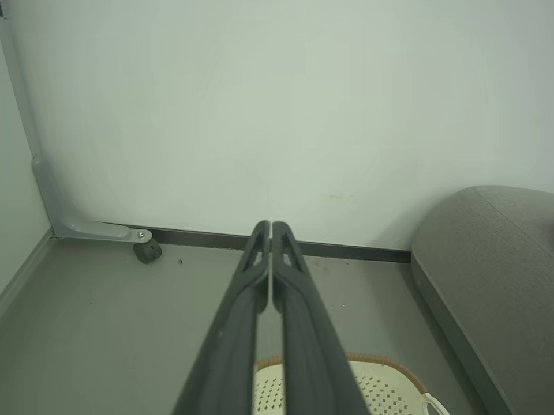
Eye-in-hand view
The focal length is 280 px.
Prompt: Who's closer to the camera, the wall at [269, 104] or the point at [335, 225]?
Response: wall at [269, 104]

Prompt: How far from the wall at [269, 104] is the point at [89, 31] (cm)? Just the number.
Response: 32.8

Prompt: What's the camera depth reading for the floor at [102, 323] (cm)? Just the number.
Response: 52.6

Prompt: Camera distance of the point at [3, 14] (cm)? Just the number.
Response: 40.6

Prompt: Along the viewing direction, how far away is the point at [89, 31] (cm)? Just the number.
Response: 45.5

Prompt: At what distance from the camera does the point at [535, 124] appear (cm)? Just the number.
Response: 62.3

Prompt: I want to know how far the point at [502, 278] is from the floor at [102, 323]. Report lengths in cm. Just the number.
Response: 76.6

